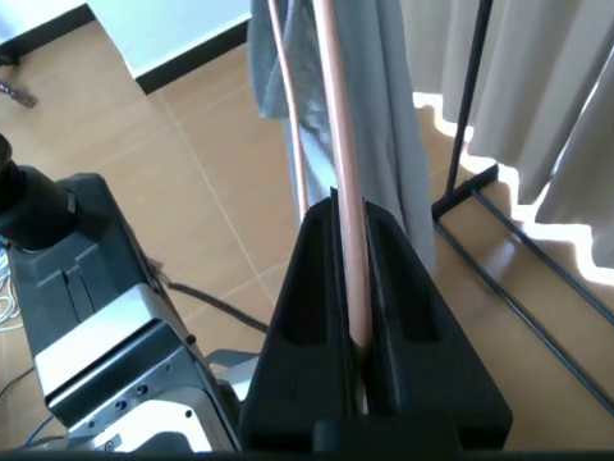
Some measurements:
**In this picture, how far from the camera is the surface at column 489, row 36?
(1) 1.00 metres
(2) 1.55 metres**
(1) 1.00 metres

**In this picture, how far from the camera is the surface at column 101, row 187?
(1) 0.80 metres
(2) 0.52 metres
(3) 1.23 metres
(4) 0.34 metres**
(2) 0.52 metres

**In this picture, how far from the camera is the surface at column 453, row 92?
(1) 1.25 metres
(2) 2.39 metres
(3) 0.66 metres**
(1) 1.25 metres

**In this picture, how far from the camera is the surface at column 284, row 200?
(1) 2.12 metres
(2) 1.37 metres
(3) 3.28 metres
(4) 5.08 metres**
(2) 1.37 metres

